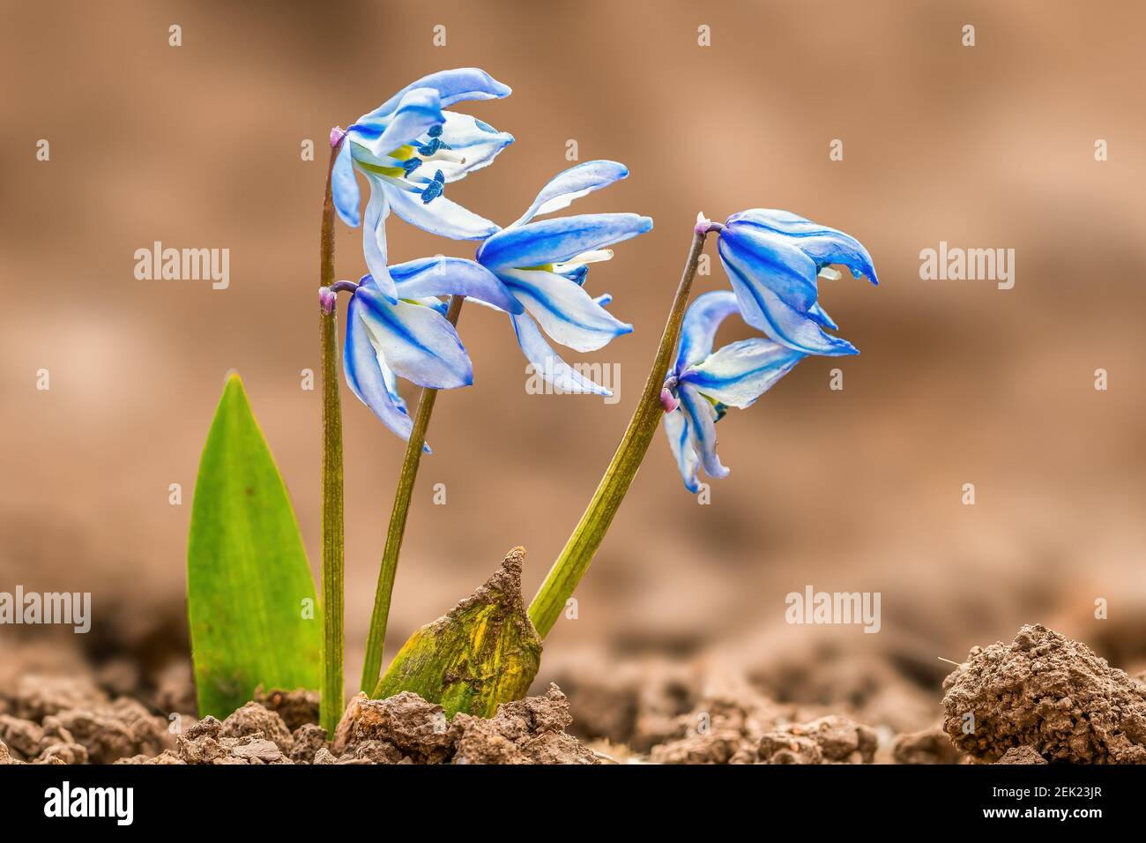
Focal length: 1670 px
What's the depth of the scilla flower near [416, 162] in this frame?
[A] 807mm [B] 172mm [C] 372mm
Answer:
B
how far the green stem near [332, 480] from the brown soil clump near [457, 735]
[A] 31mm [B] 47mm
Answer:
A
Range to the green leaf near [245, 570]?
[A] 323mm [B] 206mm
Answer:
B
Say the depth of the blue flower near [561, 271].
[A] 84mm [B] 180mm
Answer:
B
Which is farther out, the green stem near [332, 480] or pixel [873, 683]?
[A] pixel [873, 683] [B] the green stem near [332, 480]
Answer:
A
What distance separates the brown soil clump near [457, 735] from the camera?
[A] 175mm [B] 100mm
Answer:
A
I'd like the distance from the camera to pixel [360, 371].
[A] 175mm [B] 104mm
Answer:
A
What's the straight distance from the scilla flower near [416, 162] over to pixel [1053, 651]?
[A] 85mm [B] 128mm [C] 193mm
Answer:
A
